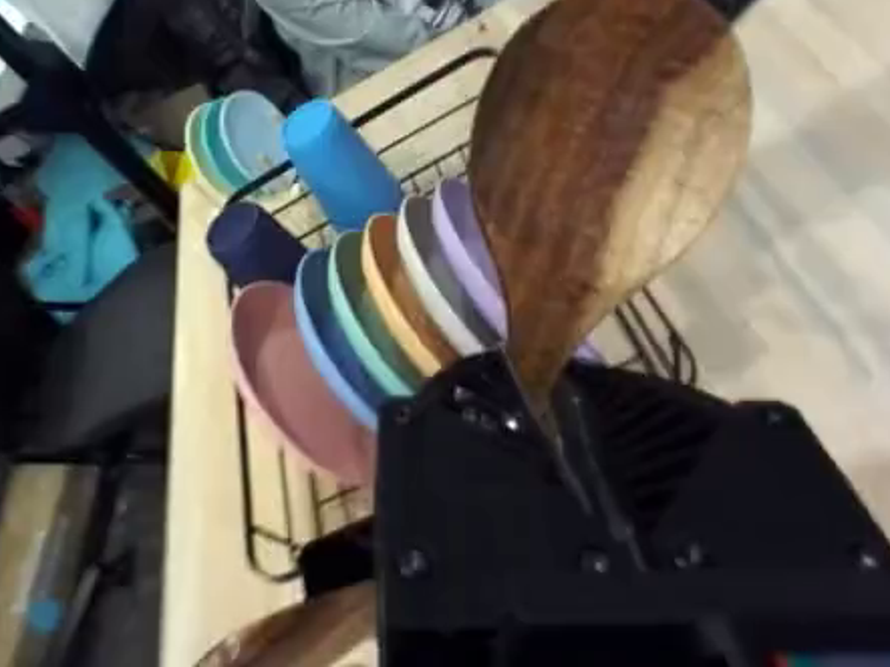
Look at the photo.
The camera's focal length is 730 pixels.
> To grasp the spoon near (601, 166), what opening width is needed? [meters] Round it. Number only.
0.08
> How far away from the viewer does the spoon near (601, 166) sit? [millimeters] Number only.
177
